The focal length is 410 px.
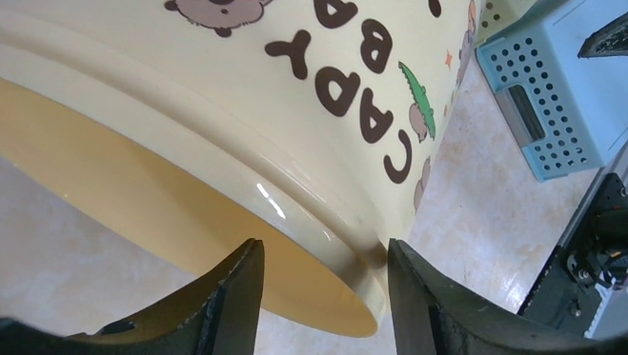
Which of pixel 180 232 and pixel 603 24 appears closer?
pixel 180 232

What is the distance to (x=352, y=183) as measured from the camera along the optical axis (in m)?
0.139

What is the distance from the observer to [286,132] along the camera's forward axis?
0.413ft

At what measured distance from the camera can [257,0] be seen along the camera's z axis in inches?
5.21

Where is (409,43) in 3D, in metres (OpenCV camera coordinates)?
(0.038, -0.054, 0.167)

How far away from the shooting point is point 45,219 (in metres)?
0.292

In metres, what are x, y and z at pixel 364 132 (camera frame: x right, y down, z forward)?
(0.018, -0.016, 0.146)

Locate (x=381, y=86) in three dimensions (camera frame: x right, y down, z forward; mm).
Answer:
(25, -34, 155)

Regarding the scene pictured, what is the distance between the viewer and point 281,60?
13.1 cm

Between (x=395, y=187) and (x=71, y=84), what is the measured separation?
0.358ft

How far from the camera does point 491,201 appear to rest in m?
0.501

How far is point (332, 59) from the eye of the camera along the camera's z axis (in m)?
0.141

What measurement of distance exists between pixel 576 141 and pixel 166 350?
0.553m

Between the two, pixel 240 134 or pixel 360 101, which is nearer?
pixel 240 134

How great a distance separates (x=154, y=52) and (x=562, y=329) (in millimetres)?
597

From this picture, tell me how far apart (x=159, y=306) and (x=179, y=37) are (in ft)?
0.245

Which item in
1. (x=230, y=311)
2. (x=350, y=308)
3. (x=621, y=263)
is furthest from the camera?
(x=621, y=263)

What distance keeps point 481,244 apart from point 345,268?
403 millimetres

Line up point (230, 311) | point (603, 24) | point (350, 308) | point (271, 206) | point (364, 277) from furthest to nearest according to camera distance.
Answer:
point (603, 24) > point (350, 308) > point (364, 277) > point (271, 206) > point (230, 311)

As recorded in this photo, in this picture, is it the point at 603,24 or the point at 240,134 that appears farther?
the point at 603,24

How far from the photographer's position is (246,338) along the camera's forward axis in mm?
113

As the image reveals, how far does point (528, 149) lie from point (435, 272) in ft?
1.651

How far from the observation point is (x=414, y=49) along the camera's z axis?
0.169 metres
